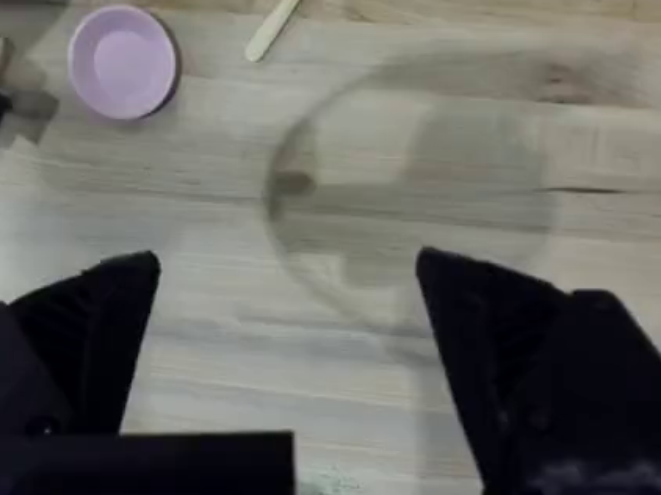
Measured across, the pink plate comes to 78mm.
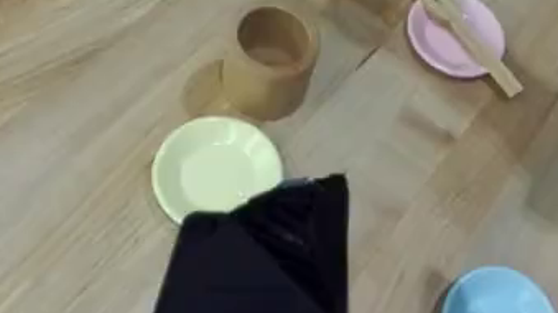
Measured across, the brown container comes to 52mm.
